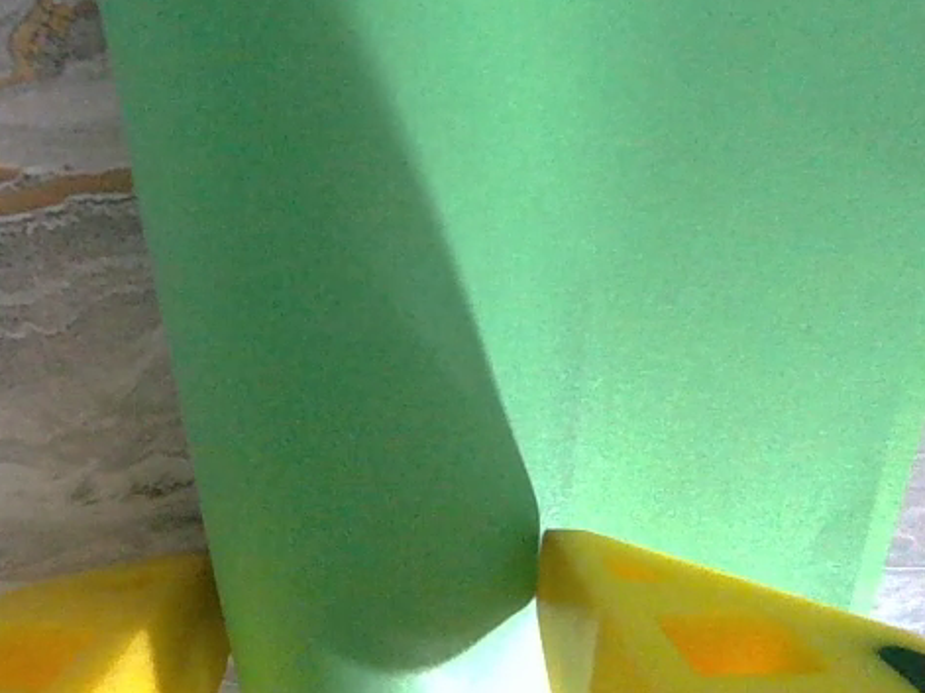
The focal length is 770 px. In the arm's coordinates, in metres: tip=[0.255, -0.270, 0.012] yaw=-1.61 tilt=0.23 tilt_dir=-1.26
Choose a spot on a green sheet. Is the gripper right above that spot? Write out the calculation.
Green sheet: pixel (554, 136)
Where the gripper would land: (372, 575)
Error right in the picture ≈ 0.018 m
Error up in the picture ≈ 0.053 m
Picture right, in the arm's axes = (cos(yaw), sin(yaw)) = (cos(-1.61), sin(-1.61)) = (-0.039, -0.999)
Picture up, in the arm's axes = (-sin(yaw), cos(yaw)) = (0.999, -0.039)
Move = error right × picture right + error up × picture up = 0.018 × (-0.039, -0.999) + 0.053 × (0.999, -0.039) = (0.052, -0.020) m
Target = tip + move = (0.255, -0.270) + (0.052, -0.020) = (0.307, -0.290) m
Distance to move = √(0.052² + (-0.020)²) = 0.056 m
Lined up (within 0.02 m)? 0.056 ≥ 0.02, so no
